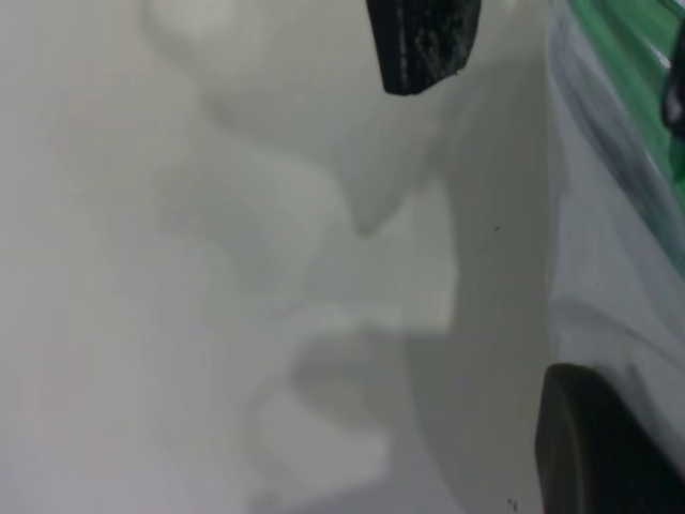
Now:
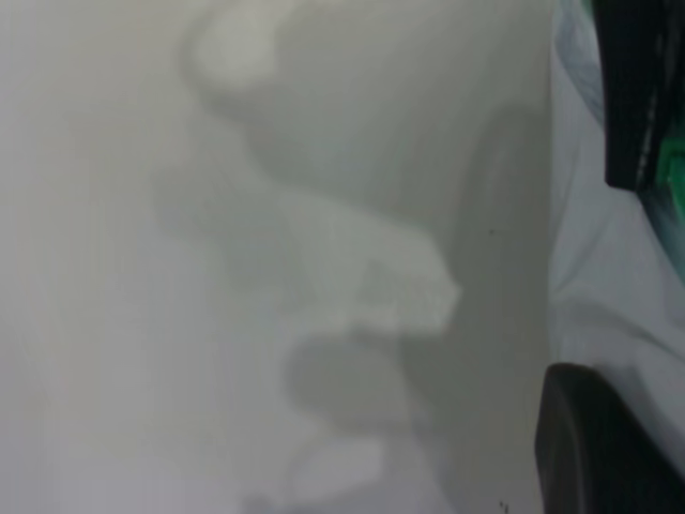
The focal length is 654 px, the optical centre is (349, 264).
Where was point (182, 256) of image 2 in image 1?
[184, 259]
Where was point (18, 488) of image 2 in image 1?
[24, 493]
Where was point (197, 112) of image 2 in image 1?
[197, 115]
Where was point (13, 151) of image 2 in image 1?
[14, 156]
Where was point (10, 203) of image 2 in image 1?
[12, 209]
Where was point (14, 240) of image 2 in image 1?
[16, 245]
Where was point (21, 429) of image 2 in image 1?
[26, 434]
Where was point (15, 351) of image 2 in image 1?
[19, 356]
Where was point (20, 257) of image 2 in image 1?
[23, 262]
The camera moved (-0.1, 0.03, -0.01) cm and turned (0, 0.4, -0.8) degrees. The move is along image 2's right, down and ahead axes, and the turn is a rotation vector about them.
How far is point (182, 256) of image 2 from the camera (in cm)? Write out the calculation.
In image 1: (184, 259)
Lens distortion: small
Without the rotation = (184, 259) rotated by (0, -0.4, 0.8) degrees = (179, 257)
Disparity in x = 179 - 182 = -3 px, too small to triangulate
Depth by eye: about 21.3 cm
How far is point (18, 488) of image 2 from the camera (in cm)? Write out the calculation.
In image 1: (24, 493)
Lens distortion: small
Without the rotation = (24, 493) rotated by (0, -0.4, 0.8) degrees = (15, 489)
Disparity in x = 15 - 18 = -3 px, too small to triangulate
Depth by eye: about 20.3 cm
